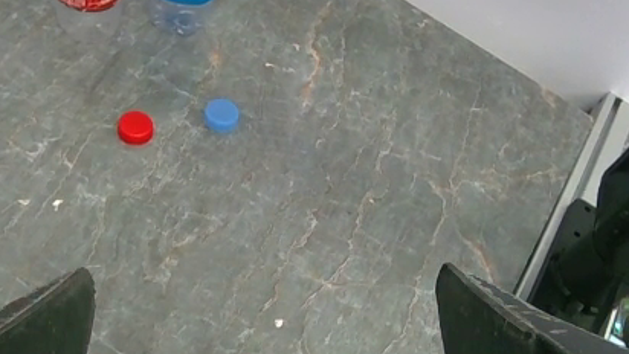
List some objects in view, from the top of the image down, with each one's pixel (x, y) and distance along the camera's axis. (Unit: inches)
- blue bottle cap: [220, 116]; 22.2 in
- red bottle cap: [135, 127]; 21.0 in

